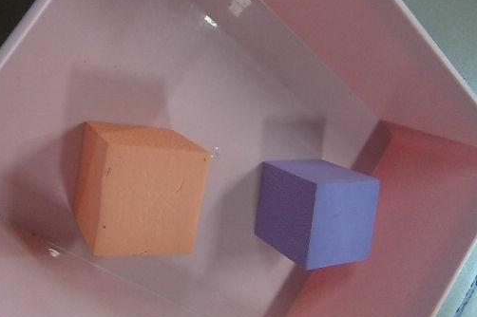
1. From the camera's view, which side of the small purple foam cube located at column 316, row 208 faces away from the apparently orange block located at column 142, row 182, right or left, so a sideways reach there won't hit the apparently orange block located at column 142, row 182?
right
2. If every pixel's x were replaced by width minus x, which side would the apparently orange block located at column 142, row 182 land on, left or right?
right
